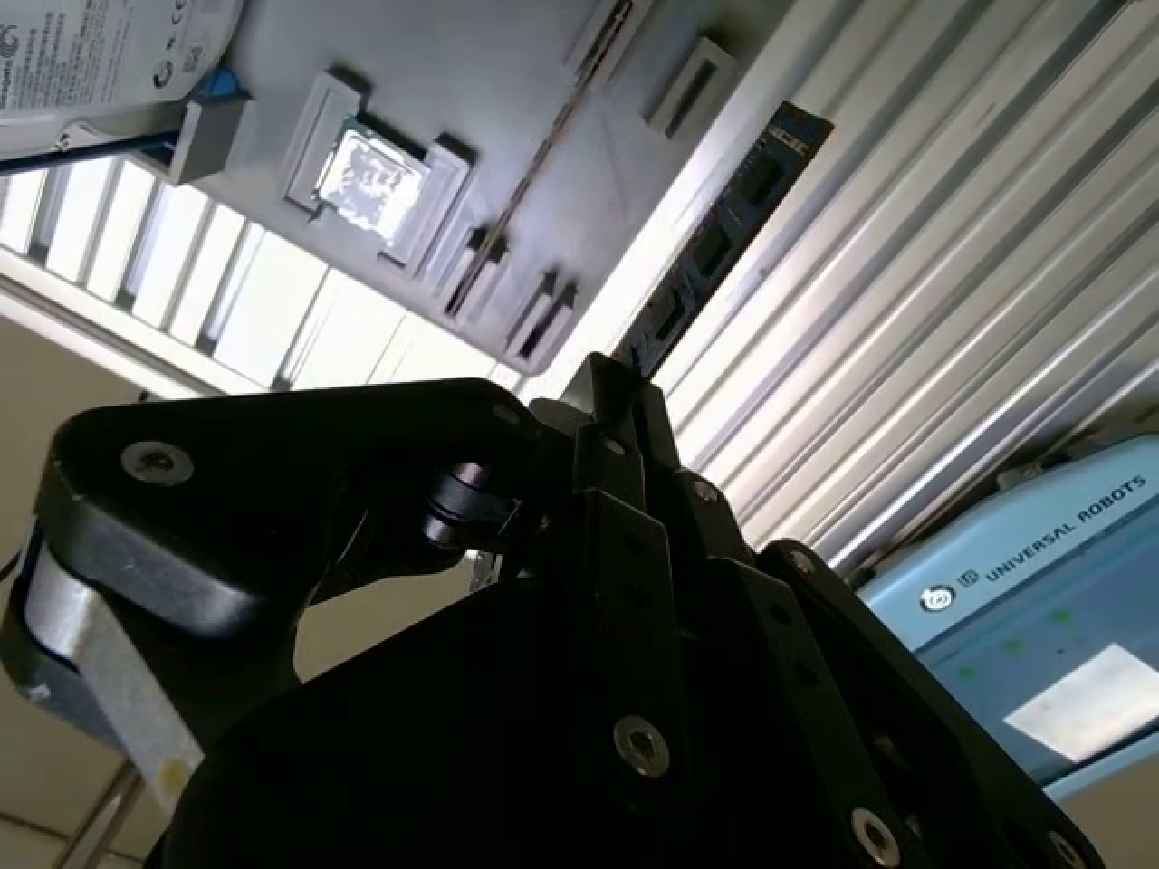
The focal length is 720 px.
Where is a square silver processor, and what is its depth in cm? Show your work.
Position in the image: (372, 181)
Edges: (330, 160), (413, 208)
Apparent span = √((413 - 330)² + (208 - 160)²) = 96 px
True span ≈ 3.7 cm
Depth = focal length · true span / apparent span = 720 · 3.7 / 96 = 27.8 cm
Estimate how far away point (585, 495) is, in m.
0.10
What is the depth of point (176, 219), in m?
0.31
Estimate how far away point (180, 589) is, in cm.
6.8
